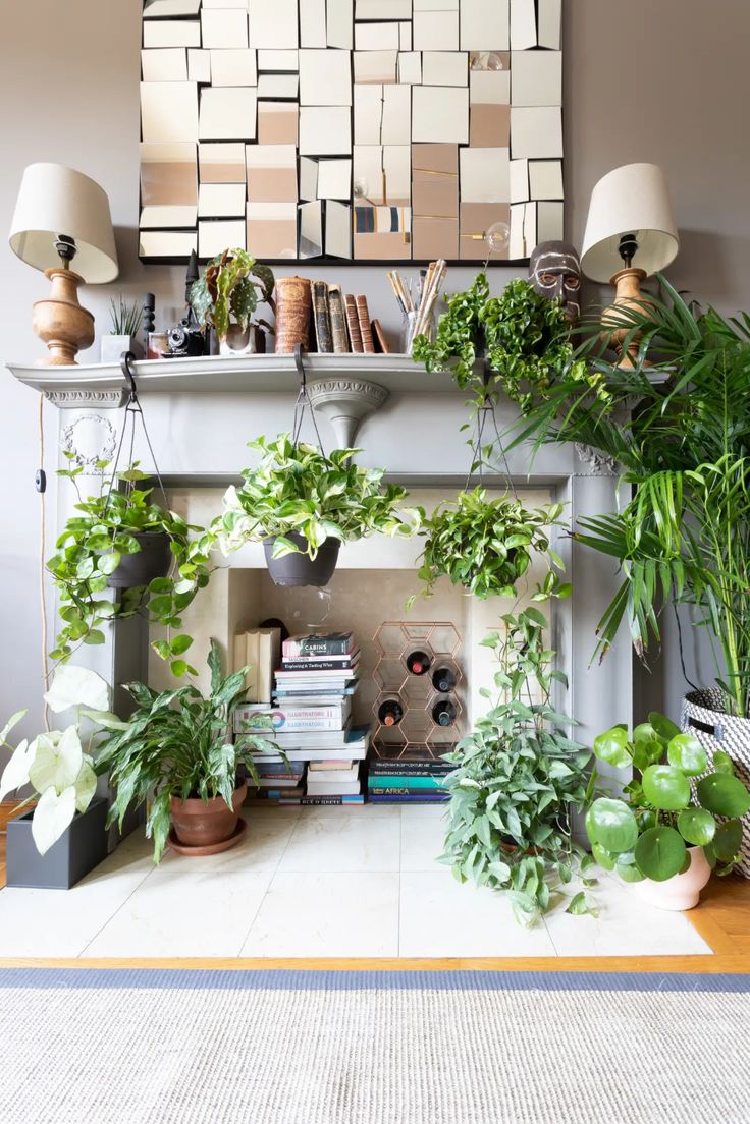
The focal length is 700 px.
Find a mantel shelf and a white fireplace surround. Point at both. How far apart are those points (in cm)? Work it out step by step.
Mantel shelf: at (226, 378), depth ≈ 159.0 cm
White fireplace surround: at (386, 436), depth ≈ 165.4 cm
Difference across the image ≈ 38.4 cm
Depth difference = 165.4 - 159.0 = 6.4 cm
Distance = sqrt(difference across the image^2 + depth difference^2) = sqrt(38.4^2 + 6.4^2) = 38.9 cm
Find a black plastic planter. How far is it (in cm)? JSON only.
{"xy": [60, 853], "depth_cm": 144.5}
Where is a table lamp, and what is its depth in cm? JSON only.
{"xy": [628, 243], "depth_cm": 165.5}
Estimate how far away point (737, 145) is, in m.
1.83
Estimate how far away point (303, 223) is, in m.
1.82
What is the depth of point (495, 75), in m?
1.81
